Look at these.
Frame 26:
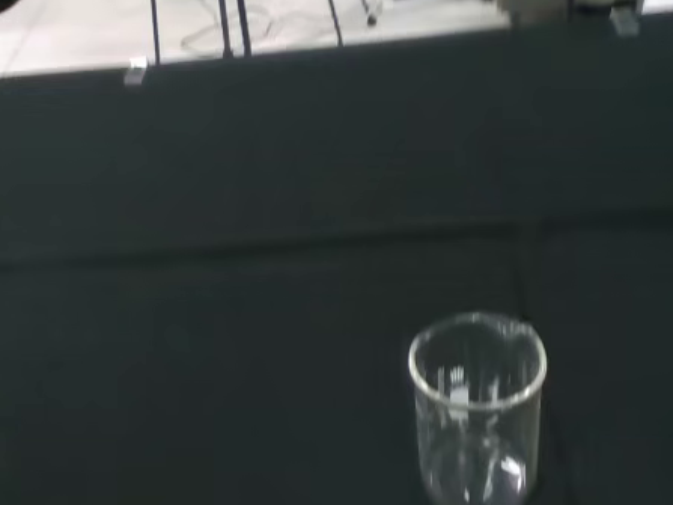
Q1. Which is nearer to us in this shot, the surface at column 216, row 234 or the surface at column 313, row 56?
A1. the surface at column 216, row 234

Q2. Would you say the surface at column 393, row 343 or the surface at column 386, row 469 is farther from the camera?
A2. the surface at column 393, row 343

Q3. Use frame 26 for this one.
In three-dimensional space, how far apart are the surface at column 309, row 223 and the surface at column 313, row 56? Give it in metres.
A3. approximately 0.283 m

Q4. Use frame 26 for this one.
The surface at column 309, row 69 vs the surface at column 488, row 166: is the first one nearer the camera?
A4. no

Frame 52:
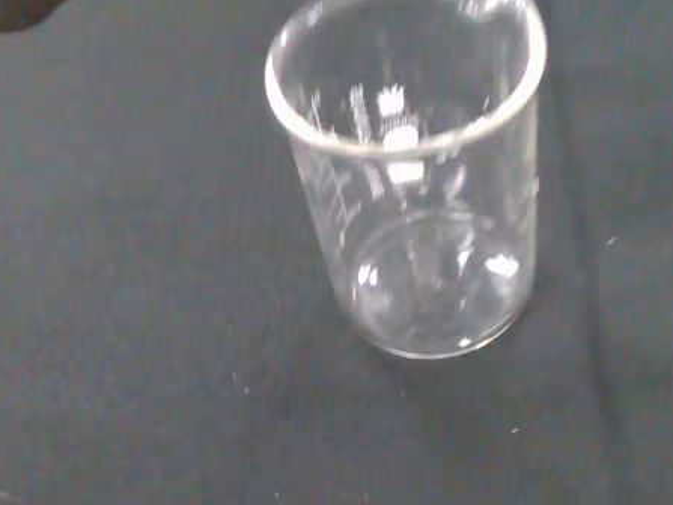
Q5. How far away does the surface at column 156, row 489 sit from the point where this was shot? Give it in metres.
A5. approximately 0.267 m

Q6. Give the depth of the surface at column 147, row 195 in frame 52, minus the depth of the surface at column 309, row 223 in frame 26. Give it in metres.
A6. -0.384 m

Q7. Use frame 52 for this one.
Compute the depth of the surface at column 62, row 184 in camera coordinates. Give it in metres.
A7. approximately 0.352 m

